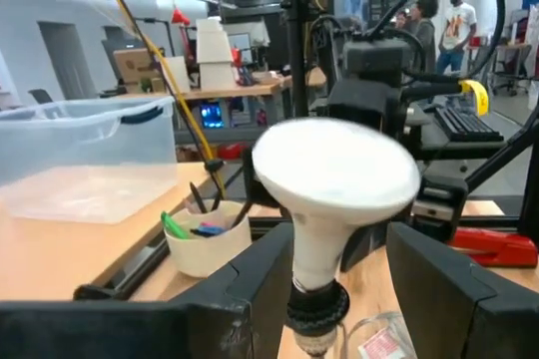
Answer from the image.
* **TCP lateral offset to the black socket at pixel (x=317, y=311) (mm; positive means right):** -8
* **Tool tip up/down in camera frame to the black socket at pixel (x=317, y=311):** down
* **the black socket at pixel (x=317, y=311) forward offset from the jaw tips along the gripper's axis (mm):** 96
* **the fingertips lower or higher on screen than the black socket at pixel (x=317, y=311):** higher
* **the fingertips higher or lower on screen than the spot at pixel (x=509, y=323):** higher
